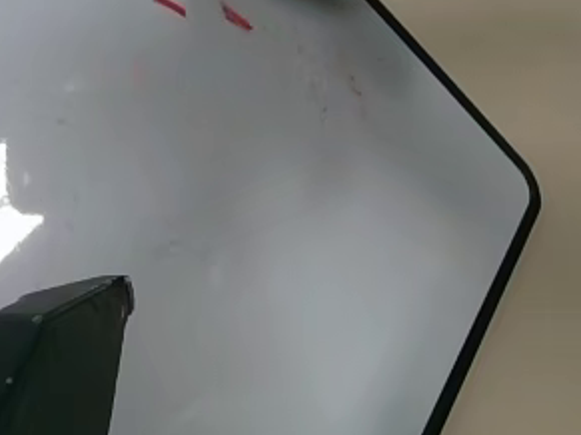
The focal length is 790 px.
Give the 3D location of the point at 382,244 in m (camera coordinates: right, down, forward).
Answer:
(0.027, 0.008, 0.228)

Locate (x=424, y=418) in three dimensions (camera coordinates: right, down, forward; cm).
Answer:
(3.7, 5.6, 21.5)

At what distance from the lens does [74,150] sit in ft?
0.608

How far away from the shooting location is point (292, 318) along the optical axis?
0.668ft

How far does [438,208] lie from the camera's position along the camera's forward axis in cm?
24.7

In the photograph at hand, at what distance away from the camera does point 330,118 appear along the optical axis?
0.231m

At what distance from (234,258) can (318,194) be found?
0.114 ft

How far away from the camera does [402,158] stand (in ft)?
0.801

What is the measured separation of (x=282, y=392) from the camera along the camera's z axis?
19.4 centimetres

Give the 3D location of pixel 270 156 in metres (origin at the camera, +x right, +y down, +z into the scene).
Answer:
(-0.005, -0.016, 0.215)

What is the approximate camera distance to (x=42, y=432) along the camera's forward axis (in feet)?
0.239

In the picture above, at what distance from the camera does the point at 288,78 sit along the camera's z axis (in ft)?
0.738

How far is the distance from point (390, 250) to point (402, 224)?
1.0cm

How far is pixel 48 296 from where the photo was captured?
0.321 feet
